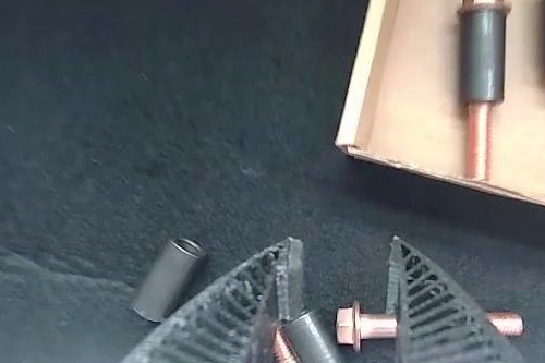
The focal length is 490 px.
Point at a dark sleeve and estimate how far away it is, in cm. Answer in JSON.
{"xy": [319, 353], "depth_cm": 20.1}
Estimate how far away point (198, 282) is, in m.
0.221
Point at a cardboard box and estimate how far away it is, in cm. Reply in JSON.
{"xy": [368, 67], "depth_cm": 17.1}
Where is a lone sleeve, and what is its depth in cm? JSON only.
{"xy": [168, 278], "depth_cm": 20.7}
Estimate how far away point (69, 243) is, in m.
0.233
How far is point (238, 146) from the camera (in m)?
0.226
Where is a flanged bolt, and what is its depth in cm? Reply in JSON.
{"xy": [366, 324], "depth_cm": 20.3}
